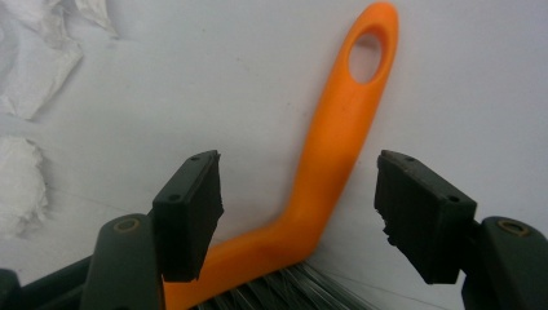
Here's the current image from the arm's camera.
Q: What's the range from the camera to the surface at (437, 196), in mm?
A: 69 mm
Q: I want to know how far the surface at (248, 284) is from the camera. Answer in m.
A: 0.12 m
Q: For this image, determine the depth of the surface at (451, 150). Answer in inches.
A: 5 in
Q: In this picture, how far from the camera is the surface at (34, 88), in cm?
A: 14 cm
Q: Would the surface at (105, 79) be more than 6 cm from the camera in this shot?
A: yep
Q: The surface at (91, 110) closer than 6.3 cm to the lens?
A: nope
